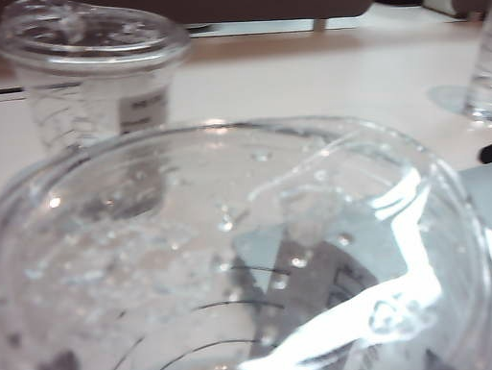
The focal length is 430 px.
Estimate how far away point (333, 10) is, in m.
0.702
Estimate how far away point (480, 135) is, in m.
0.453
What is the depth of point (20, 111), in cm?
39.0
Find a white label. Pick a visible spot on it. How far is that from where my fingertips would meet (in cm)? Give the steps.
Where the fingertips would meet: at (248, 368), depth ≈ 9.5 cm
White label: at (143, 111), depth ≈ 22.9 cm
Forward = object depth - fingertip depth = 22.9 - 9.5 = 13.4 cm
Right of the fingertips ≈ -6.8 cm
Down from the fingertips ≈ -8.1 cm
Total distance = √(forward² + right² + down²) = √(13.4² + (-6.8)² + (-8.1)²) = 17.1 cm
